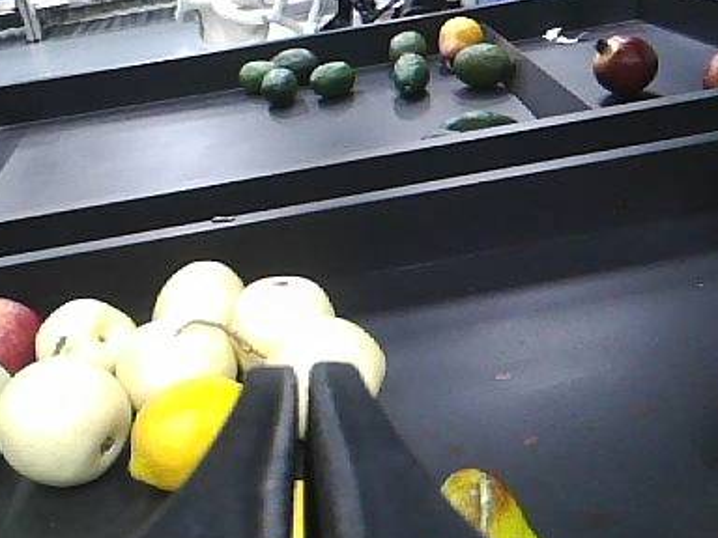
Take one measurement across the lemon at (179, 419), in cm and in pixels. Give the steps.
Actual size ≈ 7.4 cm
Edges: (143, 481), (206, 376)
Size in the image = √((206 − 143)² + (481 − 376)²) = 122 px
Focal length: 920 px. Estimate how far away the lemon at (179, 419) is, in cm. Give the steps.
Distance = focal length × actual size / size in the image = 920 × 7.4 / 122 = 55.8 cm
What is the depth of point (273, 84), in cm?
145.0
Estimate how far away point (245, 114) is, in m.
1.452
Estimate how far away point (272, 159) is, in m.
1.211
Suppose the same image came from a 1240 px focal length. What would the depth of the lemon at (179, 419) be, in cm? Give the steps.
Distance = focal length × actual size / size in the image = 1240 × 7.4 / 122 = 75.2 cm
